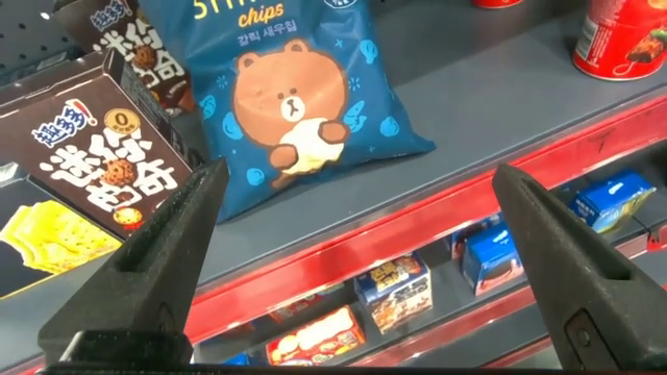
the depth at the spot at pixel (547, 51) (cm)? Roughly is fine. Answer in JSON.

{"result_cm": 35}

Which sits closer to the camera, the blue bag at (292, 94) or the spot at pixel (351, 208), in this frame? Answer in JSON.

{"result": "blue bag at (292, 94)"}

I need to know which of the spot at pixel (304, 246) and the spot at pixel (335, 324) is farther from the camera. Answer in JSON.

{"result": "spot at pixel (335, 324)"}

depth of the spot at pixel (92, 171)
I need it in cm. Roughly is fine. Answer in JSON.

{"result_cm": 25}

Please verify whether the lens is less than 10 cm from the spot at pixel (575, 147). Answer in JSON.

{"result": false}

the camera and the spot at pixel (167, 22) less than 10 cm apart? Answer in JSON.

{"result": false}

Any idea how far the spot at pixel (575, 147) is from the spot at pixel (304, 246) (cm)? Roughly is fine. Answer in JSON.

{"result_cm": 24}

